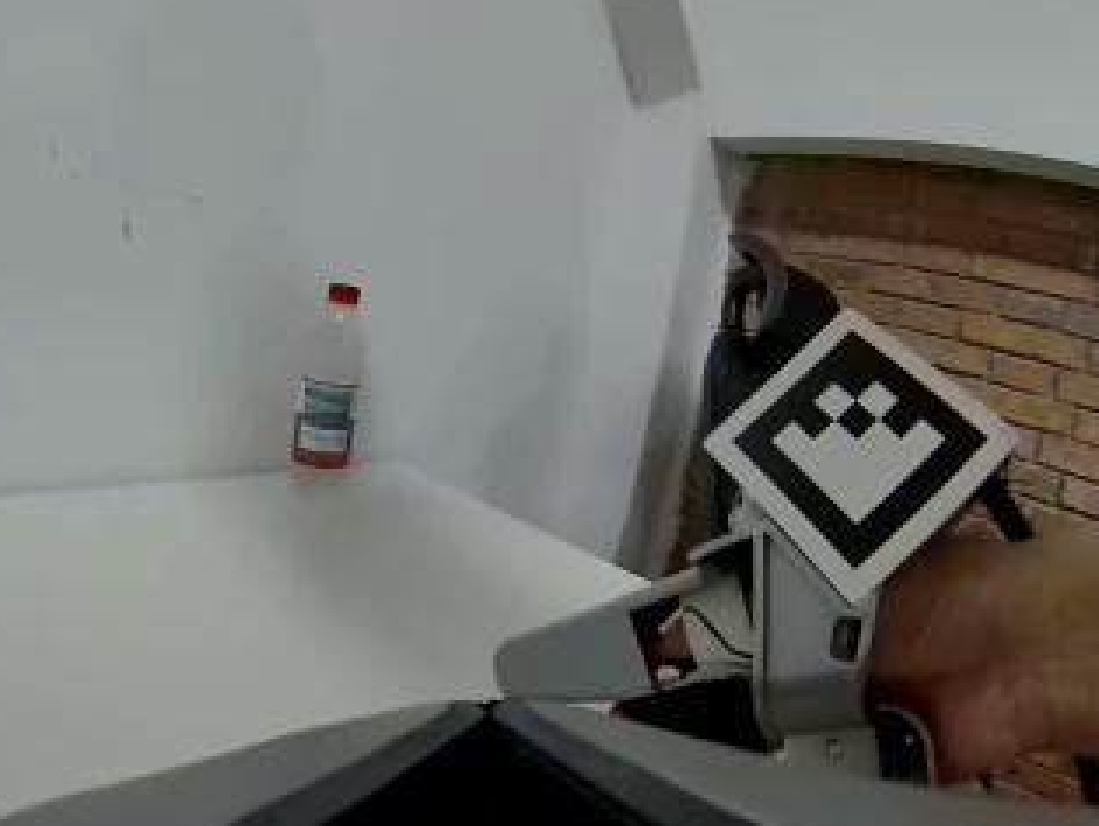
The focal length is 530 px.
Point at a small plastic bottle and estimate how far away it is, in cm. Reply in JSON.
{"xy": [330, 365], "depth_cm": 53.7}
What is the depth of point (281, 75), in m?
0.511
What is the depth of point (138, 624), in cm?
30.7
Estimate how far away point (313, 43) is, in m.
0.524
